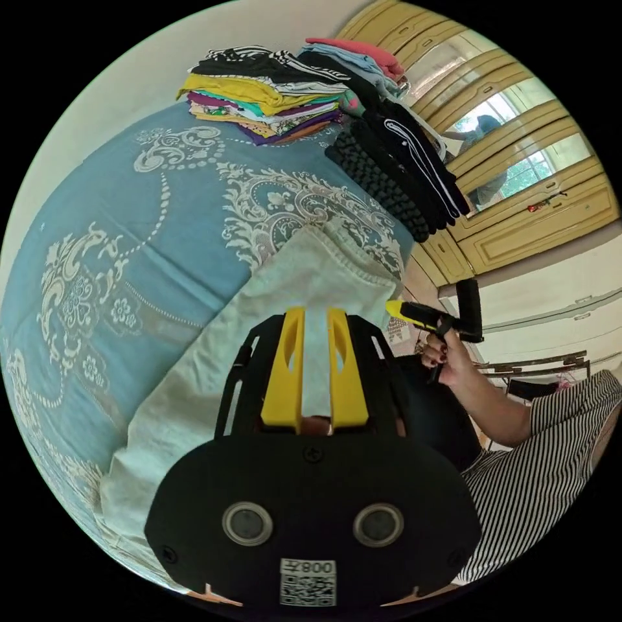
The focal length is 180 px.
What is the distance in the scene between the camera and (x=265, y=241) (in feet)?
1.068

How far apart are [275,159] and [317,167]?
0.419 ft

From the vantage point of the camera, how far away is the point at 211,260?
280mm

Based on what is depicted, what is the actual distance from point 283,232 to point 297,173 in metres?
0.213

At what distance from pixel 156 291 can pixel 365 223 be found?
1.632 feet

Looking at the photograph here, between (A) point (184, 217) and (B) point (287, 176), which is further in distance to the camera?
(B) point (287, 176)

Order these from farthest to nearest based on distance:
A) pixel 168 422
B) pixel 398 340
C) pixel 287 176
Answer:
1. pixel 398 340
2. pixel 287 176
3. pixel 168 422

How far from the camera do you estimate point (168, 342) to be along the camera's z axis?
0.224 metres

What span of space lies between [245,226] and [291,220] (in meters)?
0.098

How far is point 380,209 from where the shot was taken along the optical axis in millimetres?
492

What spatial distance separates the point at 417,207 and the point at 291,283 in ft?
1.572

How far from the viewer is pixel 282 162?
1.256 feet

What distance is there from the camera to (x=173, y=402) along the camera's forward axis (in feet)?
0.656

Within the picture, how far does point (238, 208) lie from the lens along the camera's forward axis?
12.33 inches

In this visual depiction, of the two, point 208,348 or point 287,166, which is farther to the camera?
point 287,166

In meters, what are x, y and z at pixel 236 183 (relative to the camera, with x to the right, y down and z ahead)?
(-0.174, -0.296, 0.319)

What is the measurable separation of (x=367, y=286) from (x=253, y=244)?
24.3 centimetres

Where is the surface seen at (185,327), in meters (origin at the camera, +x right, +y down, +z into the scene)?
(-0.201, 0.016, 0.243)

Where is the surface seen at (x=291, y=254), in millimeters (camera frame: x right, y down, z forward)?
(-43, -121, 335)

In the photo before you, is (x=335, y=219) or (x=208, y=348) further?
(x=335, y=219)

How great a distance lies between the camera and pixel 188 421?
0.657 feet

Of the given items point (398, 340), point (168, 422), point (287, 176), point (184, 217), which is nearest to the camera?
point (168, 422)

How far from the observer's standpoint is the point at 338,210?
16.42 inches
